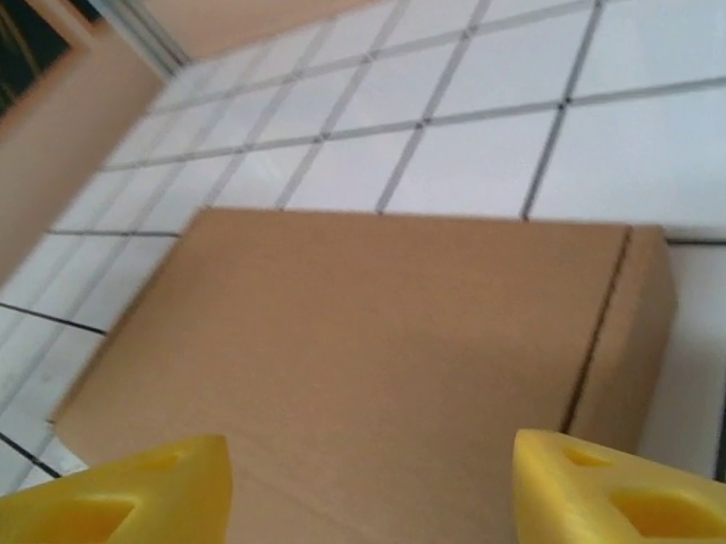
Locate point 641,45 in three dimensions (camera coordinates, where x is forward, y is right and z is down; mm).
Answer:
(323, 161, -131)

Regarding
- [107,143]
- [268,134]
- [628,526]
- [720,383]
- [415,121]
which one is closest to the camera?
[628,526]

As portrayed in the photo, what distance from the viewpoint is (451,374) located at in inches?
7.84

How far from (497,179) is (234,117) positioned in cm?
35.4

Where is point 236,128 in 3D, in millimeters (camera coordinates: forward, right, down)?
(561, -125, -143)

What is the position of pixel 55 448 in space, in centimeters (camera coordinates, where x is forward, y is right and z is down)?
(39.3, -21.3, 12.2)

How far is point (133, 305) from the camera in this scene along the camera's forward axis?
34.4cm

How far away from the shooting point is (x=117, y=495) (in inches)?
2.79

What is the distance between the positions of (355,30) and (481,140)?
0.881ft

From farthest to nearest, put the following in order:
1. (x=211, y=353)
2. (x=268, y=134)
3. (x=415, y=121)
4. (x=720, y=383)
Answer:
(x=268, y=134) → (x=415, y=121) → (x=211, y=353) → (x=720, y=383)

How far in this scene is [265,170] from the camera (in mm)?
474

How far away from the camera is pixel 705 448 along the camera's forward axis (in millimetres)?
191

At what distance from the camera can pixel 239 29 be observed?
74.2 cm

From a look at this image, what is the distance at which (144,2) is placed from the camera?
77.9 centimetres

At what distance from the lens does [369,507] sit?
0.186 metres

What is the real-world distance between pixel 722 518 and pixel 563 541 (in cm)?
1.8

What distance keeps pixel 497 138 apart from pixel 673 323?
16.2 centimetres

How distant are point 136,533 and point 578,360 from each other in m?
0.148

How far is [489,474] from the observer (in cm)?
17.2

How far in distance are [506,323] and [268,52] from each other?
1.801 ft

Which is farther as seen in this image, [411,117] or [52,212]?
[52,212]

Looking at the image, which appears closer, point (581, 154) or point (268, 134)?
point (581, 154)
